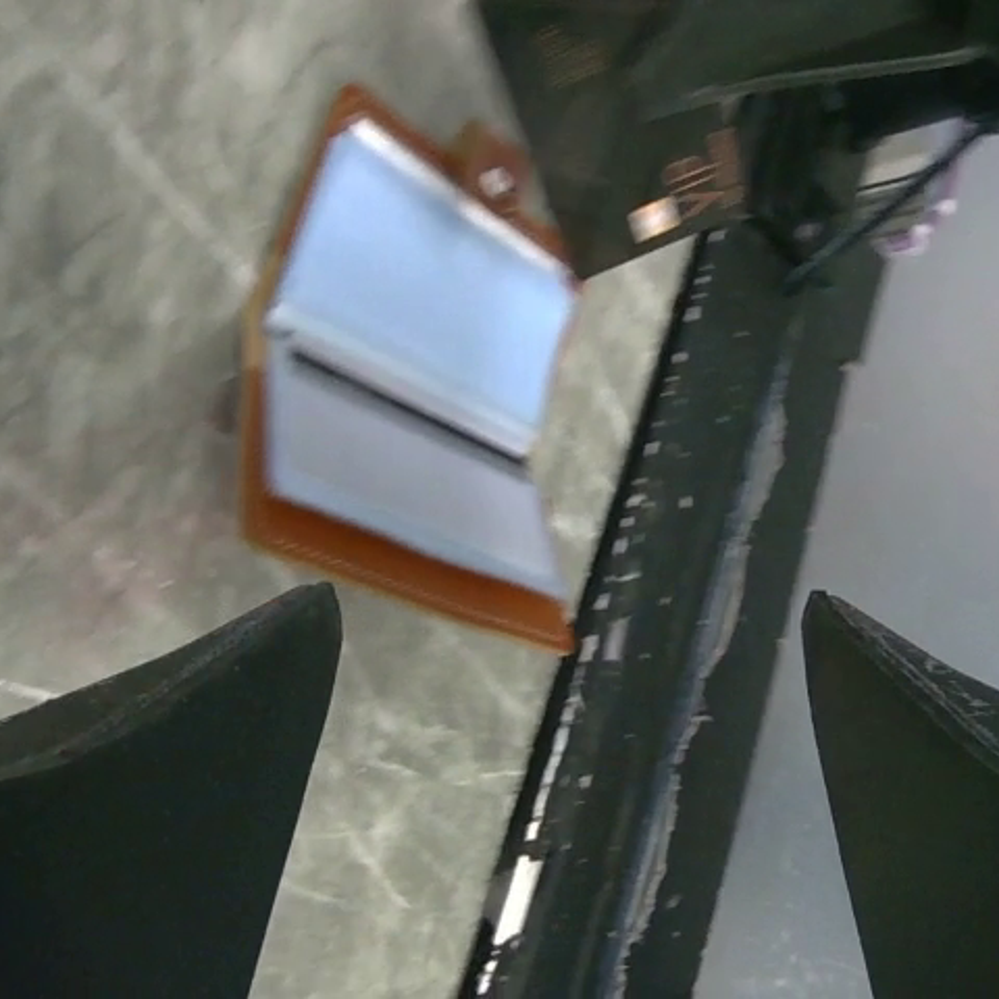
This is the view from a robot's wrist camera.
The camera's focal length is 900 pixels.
what's the forward distance to the card holder located at (304, 535) from the fingertips along the gripper's pointing direction -> 43 millimeters
Is the card holder located at (304, 535) on the gripper's right or left side? -> Left
